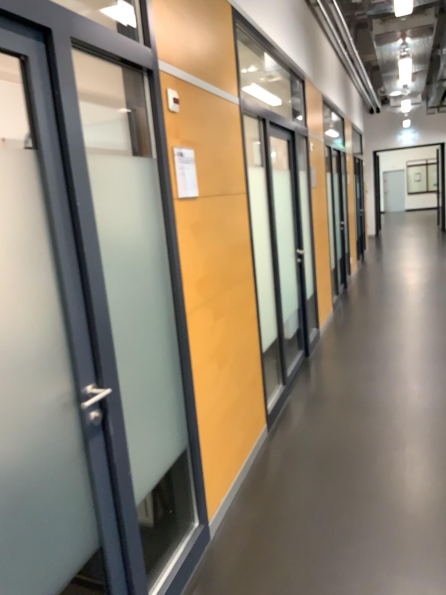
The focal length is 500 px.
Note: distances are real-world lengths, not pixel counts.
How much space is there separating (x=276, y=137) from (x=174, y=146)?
185 cm

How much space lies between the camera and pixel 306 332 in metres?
4.68

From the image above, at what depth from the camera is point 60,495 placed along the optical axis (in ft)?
4.73

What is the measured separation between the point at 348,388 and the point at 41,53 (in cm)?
327

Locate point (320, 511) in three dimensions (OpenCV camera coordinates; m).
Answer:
(0.49, 1.09, 2.48)

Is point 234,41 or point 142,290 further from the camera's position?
point 234,41

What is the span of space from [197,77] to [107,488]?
1835 mm

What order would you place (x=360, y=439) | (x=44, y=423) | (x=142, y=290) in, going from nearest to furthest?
(x=44, y=423) < (x=142, y=290) < (x=360, y=439)

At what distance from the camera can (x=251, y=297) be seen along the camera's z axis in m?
3.02

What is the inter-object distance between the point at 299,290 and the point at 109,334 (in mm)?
3111

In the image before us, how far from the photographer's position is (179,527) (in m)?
2.35

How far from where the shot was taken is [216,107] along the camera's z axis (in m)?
2.61

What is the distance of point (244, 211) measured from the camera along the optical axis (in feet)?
9.63

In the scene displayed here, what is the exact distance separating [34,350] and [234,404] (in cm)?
158

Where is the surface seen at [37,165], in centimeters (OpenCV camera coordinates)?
(-51, -35, 140)

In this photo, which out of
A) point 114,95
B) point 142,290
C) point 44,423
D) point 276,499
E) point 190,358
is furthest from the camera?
point 276,499

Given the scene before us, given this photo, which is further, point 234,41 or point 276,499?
point 234,41

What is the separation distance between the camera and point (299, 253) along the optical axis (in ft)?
14.7

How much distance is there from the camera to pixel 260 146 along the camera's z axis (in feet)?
11.4

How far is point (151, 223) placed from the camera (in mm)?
1967

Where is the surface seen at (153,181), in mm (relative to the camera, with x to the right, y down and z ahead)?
(-273, -435, 1993)

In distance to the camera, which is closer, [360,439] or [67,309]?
[67,309]

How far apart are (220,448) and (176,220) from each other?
1196 millimetres
